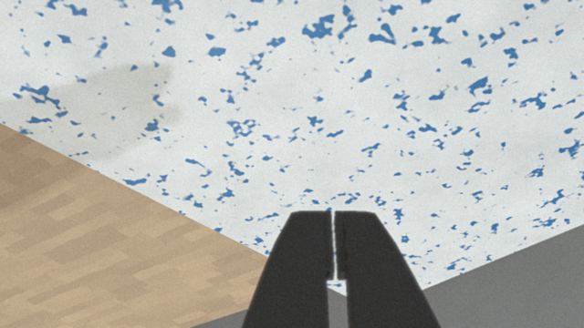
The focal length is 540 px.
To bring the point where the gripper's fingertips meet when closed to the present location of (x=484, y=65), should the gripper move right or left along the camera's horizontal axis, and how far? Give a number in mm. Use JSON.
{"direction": "right", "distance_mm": 84}

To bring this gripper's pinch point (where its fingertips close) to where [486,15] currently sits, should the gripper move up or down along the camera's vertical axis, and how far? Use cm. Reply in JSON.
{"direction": "up", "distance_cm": 7.9}

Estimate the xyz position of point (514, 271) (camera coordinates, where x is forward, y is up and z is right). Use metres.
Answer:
(0.570, -0.115, 0.237)

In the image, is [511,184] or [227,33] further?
[511,184]

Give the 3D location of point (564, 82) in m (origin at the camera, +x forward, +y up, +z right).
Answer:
(0.272, 0.041, 0.138)

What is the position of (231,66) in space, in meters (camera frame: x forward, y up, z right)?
(0.255, 0.047, -0.029)

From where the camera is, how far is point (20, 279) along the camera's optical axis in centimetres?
40.0

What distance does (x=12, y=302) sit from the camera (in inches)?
16.85

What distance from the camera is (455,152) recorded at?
1.017ft

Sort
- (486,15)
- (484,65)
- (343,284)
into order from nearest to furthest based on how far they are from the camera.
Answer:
1. (486,15)
2. (484,65)
3. (343,284)

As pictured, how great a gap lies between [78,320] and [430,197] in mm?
315

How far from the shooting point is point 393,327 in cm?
10.4

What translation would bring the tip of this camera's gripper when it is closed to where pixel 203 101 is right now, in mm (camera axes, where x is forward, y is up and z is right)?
(142, 44, -55)

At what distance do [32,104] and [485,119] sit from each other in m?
0.24

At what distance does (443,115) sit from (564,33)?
0.07 meters

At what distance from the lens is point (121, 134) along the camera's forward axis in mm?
286

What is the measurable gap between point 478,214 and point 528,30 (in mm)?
149

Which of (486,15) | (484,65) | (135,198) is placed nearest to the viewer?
(486,15)

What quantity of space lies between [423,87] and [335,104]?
45 mm

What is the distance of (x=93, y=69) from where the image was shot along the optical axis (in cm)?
25.3

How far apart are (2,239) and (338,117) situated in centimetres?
24.3

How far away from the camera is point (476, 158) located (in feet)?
1.03

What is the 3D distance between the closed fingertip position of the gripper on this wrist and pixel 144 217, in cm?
24.3

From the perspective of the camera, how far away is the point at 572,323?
51.3 centimetres

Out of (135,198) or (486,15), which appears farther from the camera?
(135,198)

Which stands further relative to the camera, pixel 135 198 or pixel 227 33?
pixel 135 198

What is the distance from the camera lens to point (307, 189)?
0.33m
